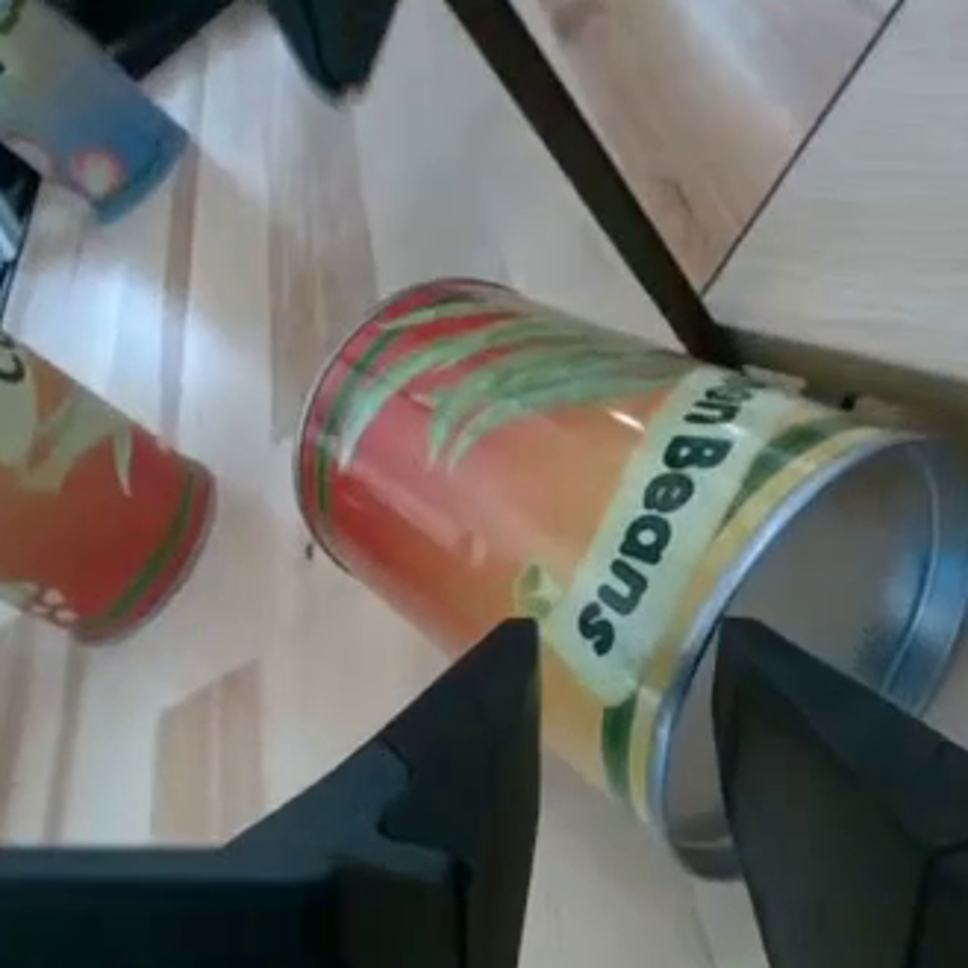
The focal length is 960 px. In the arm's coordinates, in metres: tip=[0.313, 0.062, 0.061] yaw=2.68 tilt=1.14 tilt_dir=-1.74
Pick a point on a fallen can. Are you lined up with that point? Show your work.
Fallen can: pixel (601, 566)
Going straight down, the gripper lands at: (645, 679)
Gap right in the image ≈ -0.003 m
Gap up in the image ≈ 0.015 m
Image right, in the arm's axes = (cos(yaw), sin(yaw)) = (cos(2.68), sin(2.68)) = (-0.895, 0.445)
Image up, in the arm's axes = (-sin(yaw), cos(yaw)) = (-0.445, -0.895)
Move = gap right × image right + gap up × image up = -0.003 × (-0.895, 0.445) + 0.015 × (-0.445, -0.895) = (-0.004, -0.015) m
Goal = tip + move = (0.313, 0.062) + (-0.004, -0.015) = (0.309, 0.047) m
Length of the move = √((-0.004)² + (-0.015)²) = 0.016 m
Lined up (within 0.02 m)? 0.016 < 0.02, so yes
